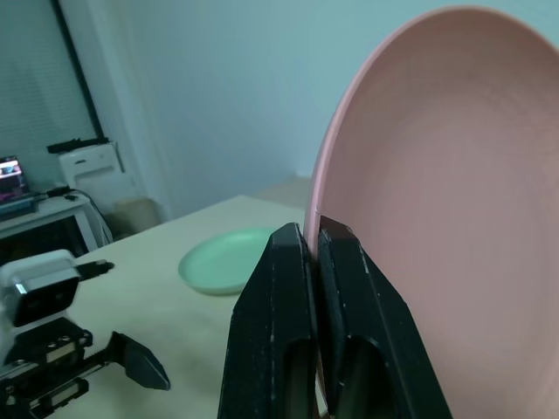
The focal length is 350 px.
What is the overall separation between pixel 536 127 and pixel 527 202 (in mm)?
35

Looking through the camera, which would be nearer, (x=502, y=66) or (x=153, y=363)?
(x=502, y=66)

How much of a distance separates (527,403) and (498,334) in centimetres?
2.8

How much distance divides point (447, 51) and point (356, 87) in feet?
0.197

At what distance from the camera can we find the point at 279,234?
81 millimetres

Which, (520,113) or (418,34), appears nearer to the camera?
(418,34)

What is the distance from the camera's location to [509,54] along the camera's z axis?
0.456 feet

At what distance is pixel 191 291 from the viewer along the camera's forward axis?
0.506 m

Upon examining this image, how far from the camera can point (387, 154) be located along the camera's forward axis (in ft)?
0.408

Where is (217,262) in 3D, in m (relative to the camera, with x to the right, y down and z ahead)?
(-0.097, 0.086, 0.578)

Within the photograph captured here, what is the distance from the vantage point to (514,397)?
0.141 meters

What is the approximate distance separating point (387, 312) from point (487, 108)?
13.0 centimetres

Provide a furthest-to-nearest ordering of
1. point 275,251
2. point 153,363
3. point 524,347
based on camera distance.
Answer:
point 153,363 > point 524,347 > point 275,251

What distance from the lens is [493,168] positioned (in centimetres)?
15.4

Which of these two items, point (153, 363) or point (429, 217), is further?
point (153, 363)

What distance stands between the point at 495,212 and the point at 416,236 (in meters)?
0.051

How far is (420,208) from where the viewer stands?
132 millimetres

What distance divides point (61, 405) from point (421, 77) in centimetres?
33.2

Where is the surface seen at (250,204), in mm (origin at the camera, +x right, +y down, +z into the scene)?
(-59, -15, 824)

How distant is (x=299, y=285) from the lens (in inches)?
2.62

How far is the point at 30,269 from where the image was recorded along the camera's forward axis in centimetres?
24.1

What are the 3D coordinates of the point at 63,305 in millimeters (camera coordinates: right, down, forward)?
(-166, 74, 267)

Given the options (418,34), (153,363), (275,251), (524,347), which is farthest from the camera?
(153,363)
